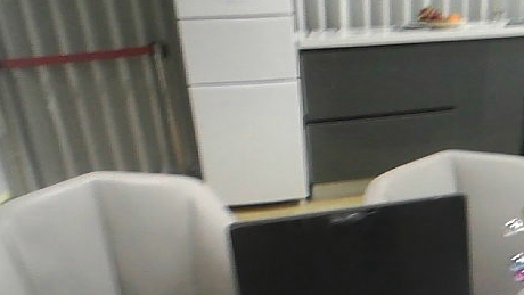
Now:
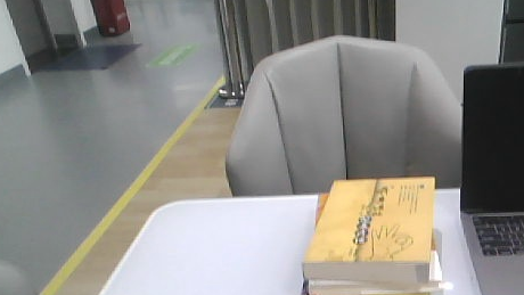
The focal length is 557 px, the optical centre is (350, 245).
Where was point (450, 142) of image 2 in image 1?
hidden
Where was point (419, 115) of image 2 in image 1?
[204, 255]
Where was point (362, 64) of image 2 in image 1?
[130, 203]
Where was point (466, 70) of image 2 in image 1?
[232, 226]
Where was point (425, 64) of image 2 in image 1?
[204, 198]
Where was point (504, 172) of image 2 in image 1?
out of view
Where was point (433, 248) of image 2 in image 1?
out of view
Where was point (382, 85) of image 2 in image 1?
[156, 225]
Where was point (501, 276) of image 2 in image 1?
out of view
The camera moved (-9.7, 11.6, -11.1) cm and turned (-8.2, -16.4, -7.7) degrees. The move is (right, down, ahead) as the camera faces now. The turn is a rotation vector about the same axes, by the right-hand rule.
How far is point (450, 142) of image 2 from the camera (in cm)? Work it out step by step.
Match in image 1: hidden, so can't triangulate
Depth ≈ 106.0 cm
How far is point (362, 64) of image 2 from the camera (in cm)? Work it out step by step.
Match in image 1: (130, 203)
Lens distortion: small
Corrected for the turn = (130, 203) rotated by (8.2, 16.4, 7.7) degrees = (309, 109)
Parallax in x = 309 − 362 = -53 px
Pixels from centre = 309 − 350 = -41 px
Depth = (focal length × move right − pixels from centre × move ahead) ÷ parallax = (557 × (-9.7) − (-41) × (-11.1)) ÷ (-53) = (-5402.9 − 455.1) ÷ (-53) = -5858 ÷ (-53) = 110.5 cm
